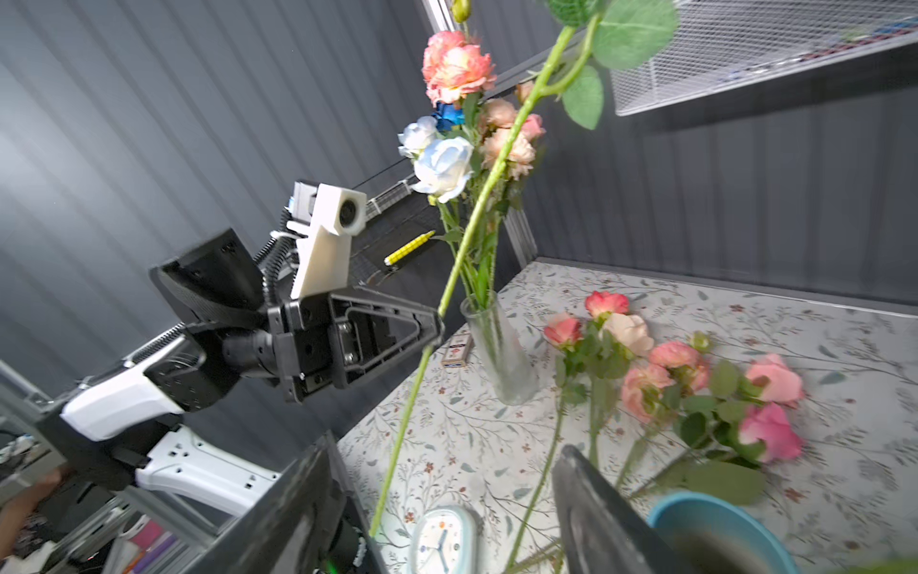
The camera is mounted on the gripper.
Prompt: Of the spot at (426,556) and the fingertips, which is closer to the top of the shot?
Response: The fingertips are closer to the top edge than the spot at (426,556).

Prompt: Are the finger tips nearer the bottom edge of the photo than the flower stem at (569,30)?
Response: Yes.

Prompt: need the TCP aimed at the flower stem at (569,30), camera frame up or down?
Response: Move the hand up.

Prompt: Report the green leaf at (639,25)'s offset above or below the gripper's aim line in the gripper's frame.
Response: The gripper should go 11.9 cm up.

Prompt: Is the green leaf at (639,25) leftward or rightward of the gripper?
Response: Right for the green leaf at (639,25).

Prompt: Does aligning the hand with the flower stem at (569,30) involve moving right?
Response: Yes

